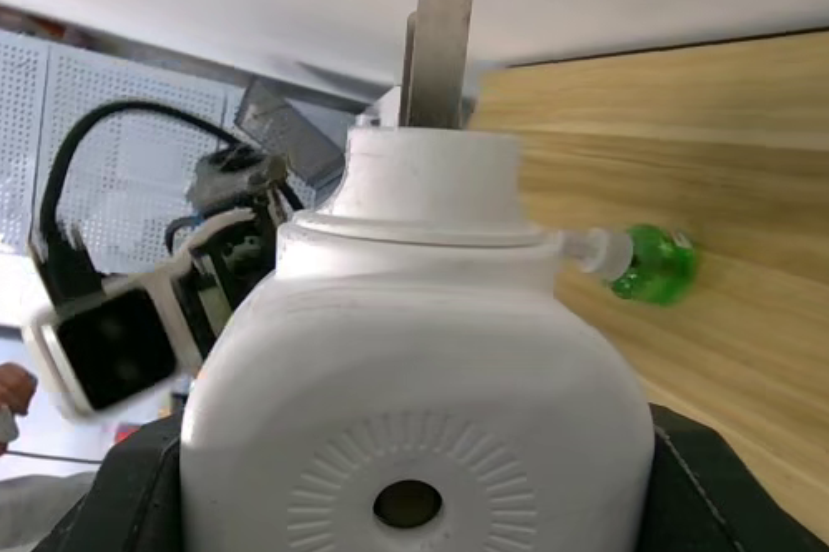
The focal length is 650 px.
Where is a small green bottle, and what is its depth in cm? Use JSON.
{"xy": [660, 276], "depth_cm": 36.0}
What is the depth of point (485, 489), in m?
0.075
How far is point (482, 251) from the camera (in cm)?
7.2
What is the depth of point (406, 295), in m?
0.072
